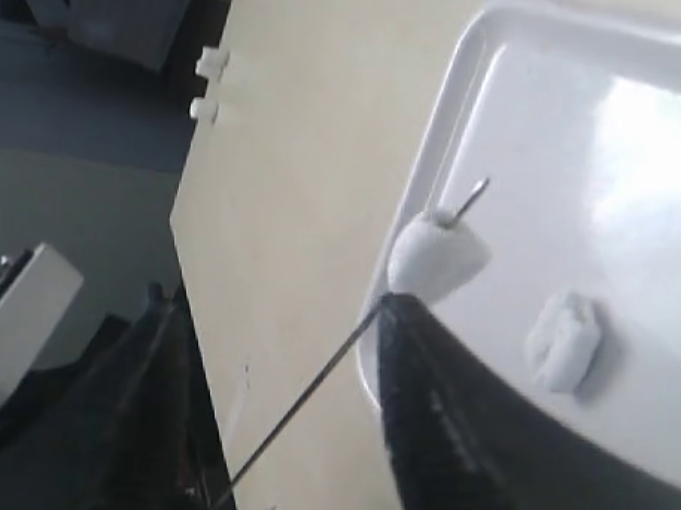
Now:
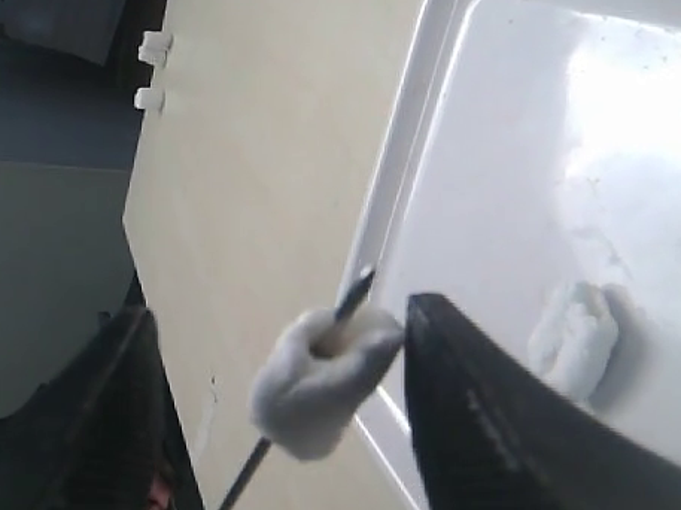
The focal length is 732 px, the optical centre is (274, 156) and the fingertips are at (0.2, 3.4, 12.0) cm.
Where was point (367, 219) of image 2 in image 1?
[394, 236]
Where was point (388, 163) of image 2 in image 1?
[415, 188]
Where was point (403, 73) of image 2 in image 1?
[433, 111]
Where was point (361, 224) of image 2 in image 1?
[388, 240]
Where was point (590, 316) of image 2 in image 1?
[577, 321]
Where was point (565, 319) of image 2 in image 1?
[557, 323]
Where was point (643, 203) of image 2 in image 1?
[628, 231]
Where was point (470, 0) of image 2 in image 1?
[495, 49]
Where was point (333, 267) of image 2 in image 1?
[363, 273]
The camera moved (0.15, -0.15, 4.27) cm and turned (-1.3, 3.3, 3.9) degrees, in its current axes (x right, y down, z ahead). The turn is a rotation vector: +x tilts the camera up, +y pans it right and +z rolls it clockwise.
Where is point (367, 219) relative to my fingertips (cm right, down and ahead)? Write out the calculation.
Match in image 1: (394, 236)
Lens distortion: small, but there's too little parallax to triangulate reliably
Depth by eye: about 30.7 cm
Right of the camera = (x - centre x) * depth / focal length = (367 - 274) * 30.7 / 732 = 3.9 cm
Down from the camera = (y - centre y) * depth / focal length = (219 - 156) * 30.7 / 732 = 2.6 cm
From the fingertips = (right, down, depth) - fingertips = (3.9, 2.6, 30.7) - (0.2, 3.4, 12.0) = (3.7, -0.8, 18.7) cm
Between the fingers? no
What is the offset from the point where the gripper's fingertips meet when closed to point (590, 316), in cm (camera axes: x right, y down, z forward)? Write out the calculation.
Match in image 1: (577, 321)
Lens distortion: small
With the camera's turn undone = (577, 321) rotated by (1.3, -3.3, -3.9) degrees = (537, 281)
Disparity in x = 537 - 590 = -53 px
Pixels from centre = 537 - 274 = 263 px
Depth = (focal length * move right - pixels from centre * move ahead) / disparity = (732 * 0.15 - 263 * 4.27) / (-53) = (109.8 - 1123.01) / (-53) = -1013.21 / (-53) = 19.1 cm
Right of the camera = (x - centre x) * depth / focal length = (590 - 274) * 19.1 / 732 = 8.2 cm
Down from the camera = (y - centre y) * depth / focal length = (316 - 156) * 19.1 / 732 = 4.2 cm
From the fingertips = (right, down, depth) - fingertips = (8.2, 4.2, 19.1) - (0.2, 3.4, 12.0) = (8.0, 0.8, 7.1) cm
Between the fingers? no
